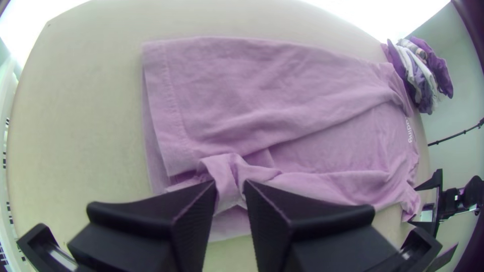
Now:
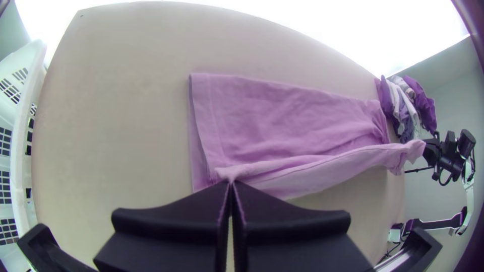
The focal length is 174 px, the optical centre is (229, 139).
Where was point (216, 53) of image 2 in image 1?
[178, 19]
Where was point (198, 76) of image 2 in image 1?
[152, 44]
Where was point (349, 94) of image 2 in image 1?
[357, 56]
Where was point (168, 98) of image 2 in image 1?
[117, 77]
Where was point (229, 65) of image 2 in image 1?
[194, 28]
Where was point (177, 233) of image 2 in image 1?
on the gripper
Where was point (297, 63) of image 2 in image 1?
[286, 21]
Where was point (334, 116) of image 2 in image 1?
[345, 78]
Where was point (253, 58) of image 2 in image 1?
[226, 18]
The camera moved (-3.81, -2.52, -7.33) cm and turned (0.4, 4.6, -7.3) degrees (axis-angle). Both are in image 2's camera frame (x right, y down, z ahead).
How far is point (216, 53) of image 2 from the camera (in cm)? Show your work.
Same point in image 1: (178, 19)
Lens distortion: too large to triangulate
Depth ≈ 24.2 cm
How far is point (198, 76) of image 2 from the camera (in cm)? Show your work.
Same point in image 1: (152, 44)
Lens distortion: too large to triangulate
Depth ≈ 21.7 cm
